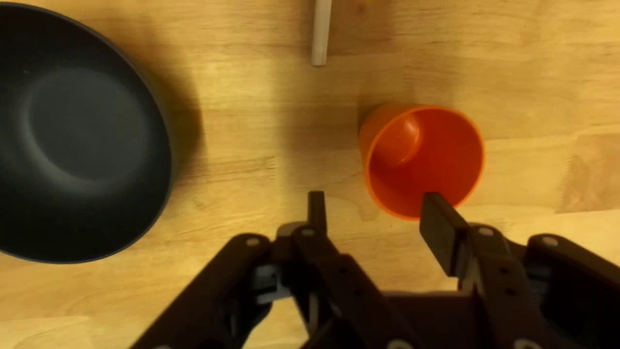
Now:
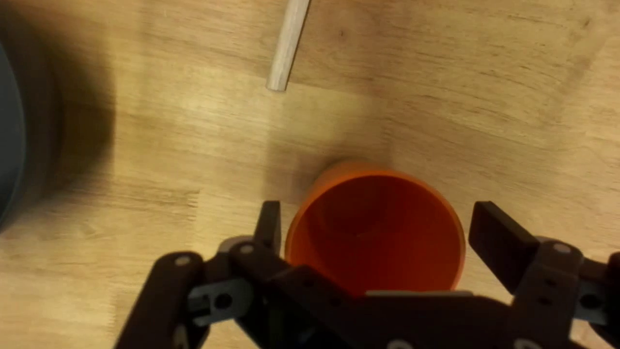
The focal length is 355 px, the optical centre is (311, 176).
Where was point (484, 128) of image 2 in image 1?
[481, 56]
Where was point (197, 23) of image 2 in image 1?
[248, 26]
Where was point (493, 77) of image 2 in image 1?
[482, 15]
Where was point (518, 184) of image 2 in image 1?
[514, 94]
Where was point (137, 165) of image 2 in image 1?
[225, 146]
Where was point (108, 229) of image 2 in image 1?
[213, 199]
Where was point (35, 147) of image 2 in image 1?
[174, 146]
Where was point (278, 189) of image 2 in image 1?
[333, 140]
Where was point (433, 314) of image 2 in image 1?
on the gripper
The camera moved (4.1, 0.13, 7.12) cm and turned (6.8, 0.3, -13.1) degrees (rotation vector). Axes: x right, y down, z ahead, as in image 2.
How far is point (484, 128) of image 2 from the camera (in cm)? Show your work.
Same point in image 1: (481, 56)
Lens distortion: small
Corrected for the turn = (481, 56) rotated by (-6.8, -0.3, 13.1) degrees = (492, 141)
Disparity in y = 141 − 128 = 13 px
Pixels from centre = 141 − 176 = -35 px
Depth = (focal length × move down − pixels from centre × move ahead) ÷ disparity = (355 × 0.13 − (-35) × 7.12) ÷ 13 = (46.15 − (-249.2)) ÷ 13 = 295.35 ÷ 13 = 22.7 cm
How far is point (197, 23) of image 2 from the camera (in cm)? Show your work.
Same point in image 1: (248, 26)
Lens distortion: small
Corrected for the turn = (248, 26) rotated by (-6.8, -0.3, 13.1) degrees = (278, 63)
Disparity in x = 278 − 197 = 81 px
Pixels from centre = 278 − 311 = -33 px
Depth = (focal length × move right − pixels from centre × move ahead) ÷ disparity = (355 × 4.1 − (-33) × 7.12) ÷ 81 = (1455.5 − (-234.96)) ÷ 81 = 1690.46 ÷ 81 = 20.9 cm
